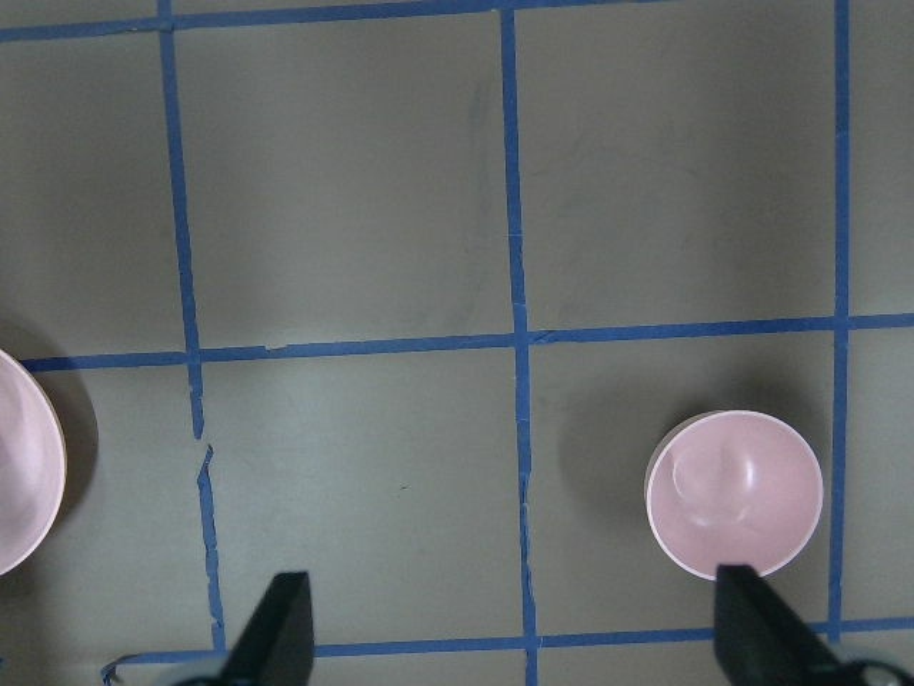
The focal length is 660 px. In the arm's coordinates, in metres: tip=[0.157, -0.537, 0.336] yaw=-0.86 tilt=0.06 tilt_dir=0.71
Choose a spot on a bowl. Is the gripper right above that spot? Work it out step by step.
Bowl: at (734, 478)
Spot straight below the gripper: (480, 401)
Gap right in the picture: about 0.188 m
Gap up in the picture: about -0.062 m
Picture right, in the arm's axes = (cos(yaw), sin(yaw)) = (cos(-0.86), sin(-0.86)) = (0.652, -0.758)
Picture up, in the arm's axes = (-sin(yaw), cos(yaw)) = (0.758, 0.652)
Move = gap right * picture right + gap up * picture up = 0.188 * (0.652, -0.758) + (-0.062) * (0.758, 0.652) = (0.076, -0.183) m
New position = tip + move = (0.157, -0.537) + (0.076, -0.183) = (0.233, -0.720) m
Distance to move = sqrt(0.076^2 + (-0.183)^2) = 0.198 m
Lined up (within 0.02 m)? 0.198 >= 0.02, so no
